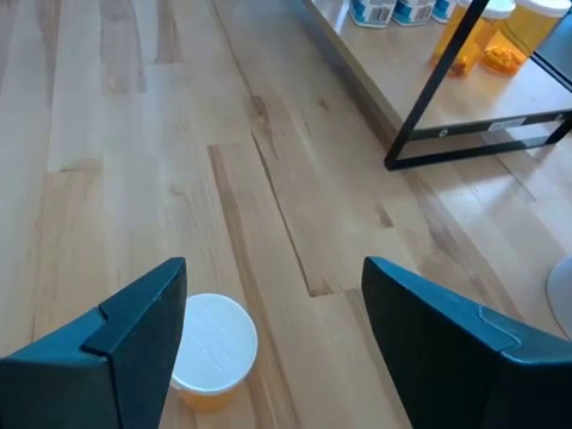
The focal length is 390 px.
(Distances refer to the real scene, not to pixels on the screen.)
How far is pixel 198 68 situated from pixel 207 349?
320mm

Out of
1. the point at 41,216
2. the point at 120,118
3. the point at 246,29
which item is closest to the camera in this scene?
the point at 41,216

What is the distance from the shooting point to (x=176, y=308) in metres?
0.092

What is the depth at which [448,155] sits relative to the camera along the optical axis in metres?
0.371

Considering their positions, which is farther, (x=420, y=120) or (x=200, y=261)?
(x=420, y=120)

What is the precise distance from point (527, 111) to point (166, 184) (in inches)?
12.41

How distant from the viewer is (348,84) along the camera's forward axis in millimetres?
423

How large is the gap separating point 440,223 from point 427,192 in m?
0.033

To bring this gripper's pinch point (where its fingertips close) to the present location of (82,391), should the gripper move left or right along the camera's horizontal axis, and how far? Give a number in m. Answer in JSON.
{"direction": "left", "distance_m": 0.027}

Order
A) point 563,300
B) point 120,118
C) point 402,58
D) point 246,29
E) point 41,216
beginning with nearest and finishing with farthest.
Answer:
1. point 41,216
2. point 563,300
3. point 120,118
4. point 402,58
5. point 246,29

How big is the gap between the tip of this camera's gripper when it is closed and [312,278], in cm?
16.6

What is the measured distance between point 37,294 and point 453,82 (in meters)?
0.376

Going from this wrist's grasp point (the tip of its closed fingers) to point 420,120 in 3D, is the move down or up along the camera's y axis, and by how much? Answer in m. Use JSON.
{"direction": "up", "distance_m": 0.094}

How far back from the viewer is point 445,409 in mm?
75

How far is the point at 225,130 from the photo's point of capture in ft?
1.147

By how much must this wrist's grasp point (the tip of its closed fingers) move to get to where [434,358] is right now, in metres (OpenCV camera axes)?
(0.028, 0.009, -0.032)

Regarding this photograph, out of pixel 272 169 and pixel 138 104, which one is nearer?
pixel 272 169

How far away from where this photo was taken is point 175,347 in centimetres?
9.2

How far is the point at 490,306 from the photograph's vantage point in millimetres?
284

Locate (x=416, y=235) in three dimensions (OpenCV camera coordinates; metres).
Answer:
(0.100, 0.016, 0.312)

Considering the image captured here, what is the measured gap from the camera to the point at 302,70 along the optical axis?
425 mm

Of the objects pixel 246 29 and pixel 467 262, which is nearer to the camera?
pixel 467 262

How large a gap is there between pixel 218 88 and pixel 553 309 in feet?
1.091

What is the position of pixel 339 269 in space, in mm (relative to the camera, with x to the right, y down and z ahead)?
(37, 39, 281)

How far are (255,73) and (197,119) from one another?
9.7 cm

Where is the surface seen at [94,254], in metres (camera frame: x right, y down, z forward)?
(-0.130, 0.027, 0.254)

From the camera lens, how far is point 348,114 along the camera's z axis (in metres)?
0.390
